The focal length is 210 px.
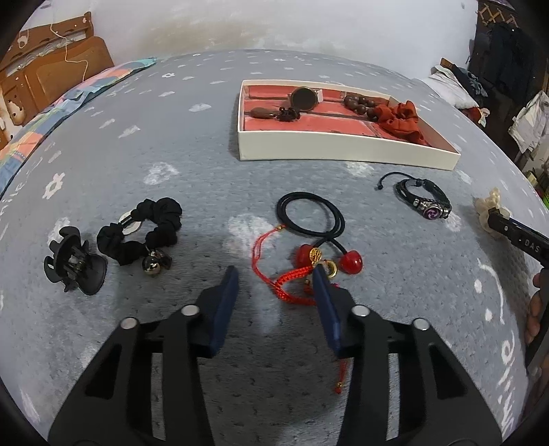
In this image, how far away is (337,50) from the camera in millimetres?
1052

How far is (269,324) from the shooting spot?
4.36 inches

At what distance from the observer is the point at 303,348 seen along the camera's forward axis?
10.1cm

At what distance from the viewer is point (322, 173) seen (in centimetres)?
20.5

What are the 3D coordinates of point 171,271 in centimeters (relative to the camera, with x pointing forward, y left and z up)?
(12.7, 6.9, -3.5)

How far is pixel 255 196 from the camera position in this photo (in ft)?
0.589

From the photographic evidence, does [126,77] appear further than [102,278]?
Yes

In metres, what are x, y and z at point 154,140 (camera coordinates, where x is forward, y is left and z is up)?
(0.243, 0.162, 0.107)

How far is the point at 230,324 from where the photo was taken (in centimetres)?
10.9

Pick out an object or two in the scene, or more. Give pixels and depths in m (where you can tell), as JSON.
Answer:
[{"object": "red braided cord bracelet", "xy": [285, 285]}, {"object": "black leather bracelet", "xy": [425, 199]}, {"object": "wooden headboard", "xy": [51, 72]}, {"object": "black scrunchie", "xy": [151, 226]}, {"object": "white tray", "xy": [343, 148], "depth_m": 0.211}, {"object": "watch", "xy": [305, 98], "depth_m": 0.294}]

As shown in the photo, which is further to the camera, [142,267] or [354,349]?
[142,267]

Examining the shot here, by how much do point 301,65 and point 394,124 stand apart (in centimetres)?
60.8

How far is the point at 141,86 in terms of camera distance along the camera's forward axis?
0.490m

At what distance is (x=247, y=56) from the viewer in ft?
2.598

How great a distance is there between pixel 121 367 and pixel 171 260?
9.4cm

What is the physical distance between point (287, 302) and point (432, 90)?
1.656m

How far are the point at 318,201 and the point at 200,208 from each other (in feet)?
0.324

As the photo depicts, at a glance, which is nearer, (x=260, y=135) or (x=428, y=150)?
(x=260, y=135)
